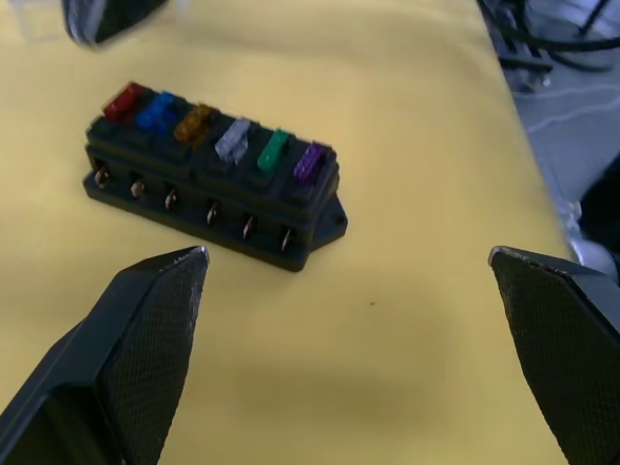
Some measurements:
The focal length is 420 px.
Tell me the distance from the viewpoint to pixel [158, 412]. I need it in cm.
7.1 cm
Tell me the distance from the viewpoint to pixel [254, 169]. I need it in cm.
15.0 cm
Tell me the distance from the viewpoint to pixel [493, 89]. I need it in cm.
25.7 cm
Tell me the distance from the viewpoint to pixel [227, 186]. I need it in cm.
15.1 cm
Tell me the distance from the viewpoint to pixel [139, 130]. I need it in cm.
15.6 cm
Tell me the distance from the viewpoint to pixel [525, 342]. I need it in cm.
8.6 cm
